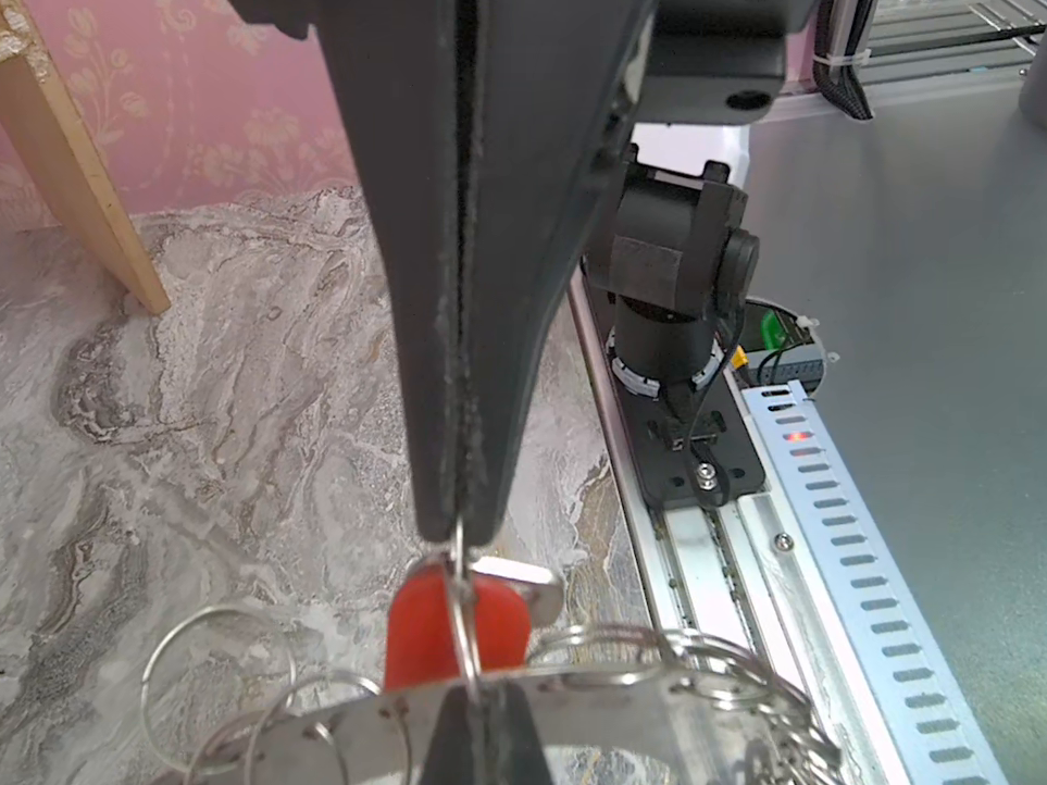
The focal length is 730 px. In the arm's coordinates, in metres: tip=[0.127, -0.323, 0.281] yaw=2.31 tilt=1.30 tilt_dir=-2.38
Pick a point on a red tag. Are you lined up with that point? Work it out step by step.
Red tag: pixel (433, 628)
Spot straight below the gripper: below the image
Offset right in the image ≈ -0.008 m
Offset up in the image ≈ 0.014 m
Image right, in the arm's axes = (cos(yaw), sin(yaw)) = (cos(2.31), sin(2.31)) = (-0.674, 0.739)
Image up, in the arm's axes = (-sin(yaw), cos(yaw)) = (-0.739, -0.674)
Move = offset right × image right + offset up × image up = -0.008 × (-0.674, 0.739) + 0.014 × (-0.739, -0.674) = (-0.005, -0.015) m
Target = tip + move = (0.127, -0.323) + (-0.005, -0.015) = (0.122, -0.338) m
Length of the move = √((-0.005)² + (-0.015)²) = 0.016 m
Lined up (within 0.02 m)? 0.016 < 0.02, so yes
